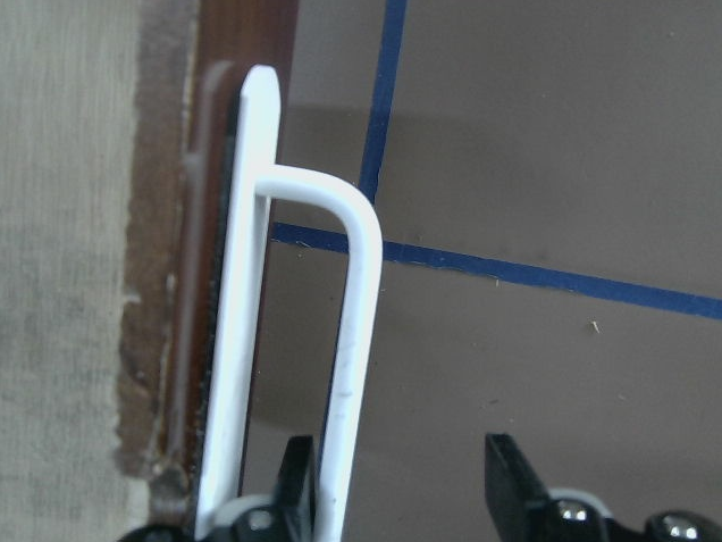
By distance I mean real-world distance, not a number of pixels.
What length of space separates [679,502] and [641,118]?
0.194 m

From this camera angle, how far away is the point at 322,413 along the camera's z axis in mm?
287

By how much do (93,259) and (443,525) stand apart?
22.6 centimetres

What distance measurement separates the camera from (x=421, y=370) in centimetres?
27.7

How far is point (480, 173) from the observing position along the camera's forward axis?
262 millimetres

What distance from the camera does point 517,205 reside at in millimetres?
261

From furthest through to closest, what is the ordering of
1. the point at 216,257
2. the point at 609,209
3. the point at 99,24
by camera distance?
the point at 609,209 > the point at 99,24 > the point at 216,257

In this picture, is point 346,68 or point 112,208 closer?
point 112,208

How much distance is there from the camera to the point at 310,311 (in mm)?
282

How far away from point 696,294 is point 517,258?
0.087 metres

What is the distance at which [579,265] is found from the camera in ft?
0.855

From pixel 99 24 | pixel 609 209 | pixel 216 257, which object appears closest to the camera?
pixel 216 257

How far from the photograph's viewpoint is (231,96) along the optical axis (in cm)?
10.5

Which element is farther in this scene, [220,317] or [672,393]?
[672,393]

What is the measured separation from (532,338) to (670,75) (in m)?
0.139

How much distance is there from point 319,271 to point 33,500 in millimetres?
155

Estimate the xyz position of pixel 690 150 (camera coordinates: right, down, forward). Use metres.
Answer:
(0.155, -0.057, 0.248)

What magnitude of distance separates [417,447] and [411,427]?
0.011 m

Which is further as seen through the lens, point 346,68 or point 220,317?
point 346,68

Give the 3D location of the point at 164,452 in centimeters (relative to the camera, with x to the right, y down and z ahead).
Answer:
(-4.2, 3.9, 11.3)

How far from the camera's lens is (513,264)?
0.265 metres

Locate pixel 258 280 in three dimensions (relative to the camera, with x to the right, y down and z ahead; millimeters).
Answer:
(-26, 2, 134)

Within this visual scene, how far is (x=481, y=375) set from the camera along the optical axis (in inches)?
10.76
